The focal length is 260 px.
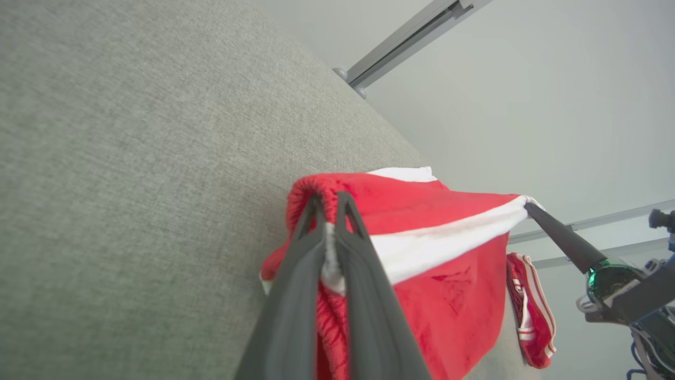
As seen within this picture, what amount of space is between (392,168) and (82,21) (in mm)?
238

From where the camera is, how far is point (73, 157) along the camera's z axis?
0.309 feet

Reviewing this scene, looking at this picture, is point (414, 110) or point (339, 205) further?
point (414, 110)

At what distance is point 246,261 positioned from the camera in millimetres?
127

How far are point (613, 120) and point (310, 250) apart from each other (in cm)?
91.6

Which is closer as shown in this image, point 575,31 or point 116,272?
point 116,272

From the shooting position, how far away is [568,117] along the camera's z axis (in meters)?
0.64

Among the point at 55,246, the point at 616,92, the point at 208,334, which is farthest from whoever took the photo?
the point at 616,92

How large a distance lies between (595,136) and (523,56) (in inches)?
14.82

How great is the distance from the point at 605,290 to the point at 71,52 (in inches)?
16.04

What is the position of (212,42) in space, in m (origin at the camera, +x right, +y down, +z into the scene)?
(-0.081, -0.092, 0.167)

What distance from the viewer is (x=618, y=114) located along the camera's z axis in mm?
607

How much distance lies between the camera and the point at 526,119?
2.150 feet

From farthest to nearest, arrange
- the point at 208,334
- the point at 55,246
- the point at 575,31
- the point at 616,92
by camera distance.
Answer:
the point at 616,92 > the point at 575,31 > the point at 208,334 > the point at 55,246

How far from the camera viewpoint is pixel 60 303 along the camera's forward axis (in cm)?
7.9

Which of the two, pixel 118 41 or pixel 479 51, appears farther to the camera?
pixel 479 51

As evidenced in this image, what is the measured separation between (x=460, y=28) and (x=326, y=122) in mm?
444

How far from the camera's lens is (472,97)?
2.030 feet

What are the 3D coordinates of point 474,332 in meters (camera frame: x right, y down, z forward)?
(0.128, 0.139, 0.233)

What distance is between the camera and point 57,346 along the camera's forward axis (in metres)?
0.07

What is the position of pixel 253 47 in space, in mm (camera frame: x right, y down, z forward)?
(-64, -104, 197)

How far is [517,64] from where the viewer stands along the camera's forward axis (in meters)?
0.54

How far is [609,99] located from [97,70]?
899mm
